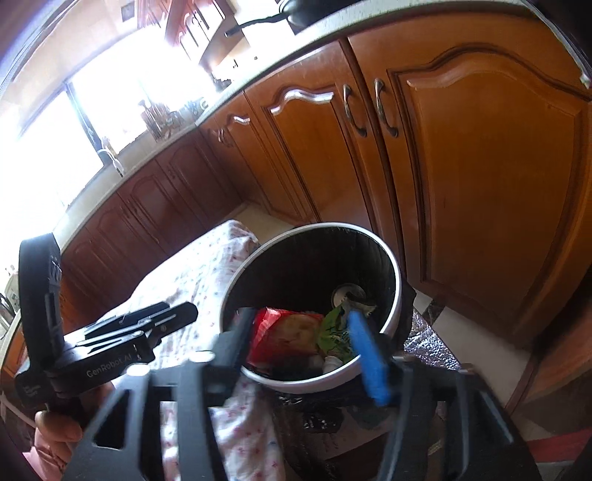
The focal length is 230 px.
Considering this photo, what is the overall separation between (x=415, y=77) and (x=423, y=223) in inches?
11.84

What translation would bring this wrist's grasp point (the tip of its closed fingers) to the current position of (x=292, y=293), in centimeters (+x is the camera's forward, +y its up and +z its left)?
(19.3, -2.0, 1.3)

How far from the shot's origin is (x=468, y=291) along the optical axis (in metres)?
0.429

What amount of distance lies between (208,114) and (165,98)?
1.012 meters

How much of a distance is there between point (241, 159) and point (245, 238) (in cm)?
76.1

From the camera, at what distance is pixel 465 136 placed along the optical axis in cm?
23.4

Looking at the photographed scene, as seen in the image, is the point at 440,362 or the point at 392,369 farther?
the point at 440,362

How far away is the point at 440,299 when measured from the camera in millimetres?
547

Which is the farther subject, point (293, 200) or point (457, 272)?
point (293, 200)

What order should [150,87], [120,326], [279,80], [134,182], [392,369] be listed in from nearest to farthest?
[392,369], [120,326], [279,80], [134,182], [150,87]

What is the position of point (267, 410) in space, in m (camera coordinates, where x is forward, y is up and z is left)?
(0.192, -0.159, 0.035)

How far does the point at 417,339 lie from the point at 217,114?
110.8cm

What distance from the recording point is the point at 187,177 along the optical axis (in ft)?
4.324

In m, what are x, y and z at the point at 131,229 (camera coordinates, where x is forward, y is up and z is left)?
(1.214, 0.164, 1.140)

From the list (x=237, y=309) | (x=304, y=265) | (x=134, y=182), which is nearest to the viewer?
(x=237, y=309)

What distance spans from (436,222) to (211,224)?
146.9 centimetres

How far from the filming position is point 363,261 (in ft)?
0.896

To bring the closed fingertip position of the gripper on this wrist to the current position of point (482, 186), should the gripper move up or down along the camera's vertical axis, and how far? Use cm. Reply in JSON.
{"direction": "up", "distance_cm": 14.3}

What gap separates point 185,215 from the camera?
141.0 centimetres

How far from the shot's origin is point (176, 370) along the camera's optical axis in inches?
2.72

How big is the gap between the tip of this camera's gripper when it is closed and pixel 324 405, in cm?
10.5

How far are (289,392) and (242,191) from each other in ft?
4.707

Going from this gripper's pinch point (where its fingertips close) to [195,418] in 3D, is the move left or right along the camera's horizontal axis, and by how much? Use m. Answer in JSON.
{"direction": "left", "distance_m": 0.031}

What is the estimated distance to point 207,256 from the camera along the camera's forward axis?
394 millimetres

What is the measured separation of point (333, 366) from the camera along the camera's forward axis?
193 millimetres

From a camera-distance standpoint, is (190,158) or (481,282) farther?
(190,158)

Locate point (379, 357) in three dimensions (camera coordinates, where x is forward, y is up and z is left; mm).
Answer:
(83, -42, -32)
